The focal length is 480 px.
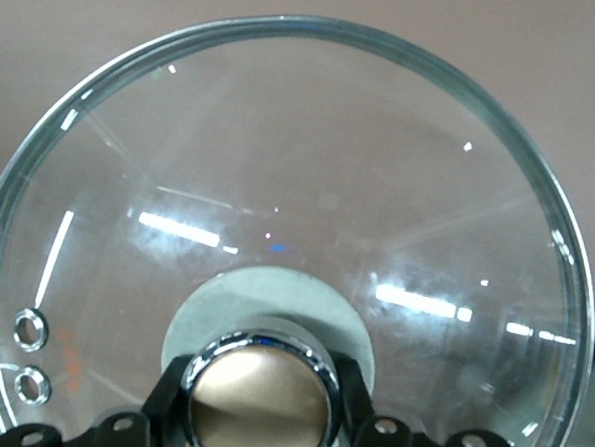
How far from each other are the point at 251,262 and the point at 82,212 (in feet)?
0.245

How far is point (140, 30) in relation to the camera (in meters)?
0.353

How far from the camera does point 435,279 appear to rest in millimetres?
223

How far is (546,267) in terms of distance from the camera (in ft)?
0.549

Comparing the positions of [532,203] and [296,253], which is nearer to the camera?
[532,203]

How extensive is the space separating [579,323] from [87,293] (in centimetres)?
18.8

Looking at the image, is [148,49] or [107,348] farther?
[107,348]

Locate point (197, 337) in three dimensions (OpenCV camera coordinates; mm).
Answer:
(-31, 36, 151)

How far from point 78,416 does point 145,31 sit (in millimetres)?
273

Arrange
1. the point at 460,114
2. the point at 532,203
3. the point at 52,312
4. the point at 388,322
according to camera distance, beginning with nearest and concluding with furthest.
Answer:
the point at 532,203, the point at 52,312, the point at 388,322, the point at 460,114

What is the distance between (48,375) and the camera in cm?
19.0

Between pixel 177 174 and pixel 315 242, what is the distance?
74 mm

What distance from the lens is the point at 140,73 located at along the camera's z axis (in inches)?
6.86

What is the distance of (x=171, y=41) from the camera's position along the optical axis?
17.1 cm

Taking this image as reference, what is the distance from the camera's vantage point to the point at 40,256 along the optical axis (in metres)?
0.191

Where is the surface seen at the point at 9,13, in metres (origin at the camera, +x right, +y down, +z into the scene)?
(-0.216, -0.158, 0.354)

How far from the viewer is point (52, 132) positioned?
0.567 ft

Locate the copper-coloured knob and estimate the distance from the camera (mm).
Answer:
[257, 405], 129 mm
